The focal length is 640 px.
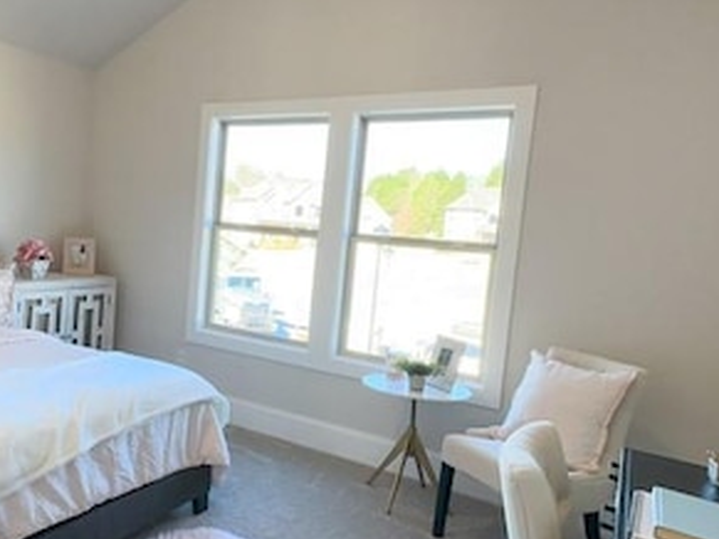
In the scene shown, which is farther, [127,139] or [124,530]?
[127,139]

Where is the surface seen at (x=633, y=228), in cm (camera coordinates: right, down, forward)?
(119, -19, 330)

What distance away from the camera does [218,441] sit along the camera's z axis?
9.27 ft

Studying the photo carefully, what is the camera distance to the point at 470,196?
145 inches

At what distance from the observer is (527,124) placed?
3.45 metres

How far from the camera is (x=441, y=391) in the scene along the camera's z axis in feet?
10.9

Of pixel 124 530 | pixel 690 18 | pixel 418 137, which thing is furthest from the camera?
pixel 418 137

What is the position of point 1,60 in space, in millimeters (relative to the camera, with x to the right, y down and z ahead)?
(-2373, -1390, 3783)

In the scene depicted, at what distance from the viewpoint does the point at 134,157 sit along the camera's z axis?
439 centimetres

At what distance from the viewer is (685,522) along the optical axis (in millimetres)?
1648

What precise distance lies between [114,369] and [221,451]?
0.63 meters

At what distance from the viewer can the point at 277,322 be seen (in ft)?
13.6

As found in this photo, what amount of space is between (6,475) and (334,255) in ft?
7.96

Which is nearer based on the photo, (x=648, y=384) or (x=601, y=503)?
(x=601, y=503)

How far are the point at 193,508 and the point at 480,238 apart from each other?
2.04 metres

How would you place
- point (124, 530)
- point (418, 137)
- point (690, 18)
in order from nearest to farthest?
1. point (124, 530)
2. point (690, 18)
3. point (418, 137)

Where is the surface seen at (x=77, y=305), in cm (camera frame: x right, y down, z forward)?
(-196, 25, 408)

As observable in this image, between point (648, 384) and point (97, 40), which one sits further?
point (97, 40)

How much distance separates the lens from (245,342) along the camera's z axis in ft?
13.5

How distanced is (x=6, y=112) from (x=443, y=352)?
3.16 metres

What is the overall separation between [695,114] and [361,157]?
158 cm

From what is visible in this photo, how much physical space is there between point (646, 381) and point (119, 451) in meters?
2.34

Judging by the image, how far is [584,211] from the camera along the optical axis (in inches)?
133
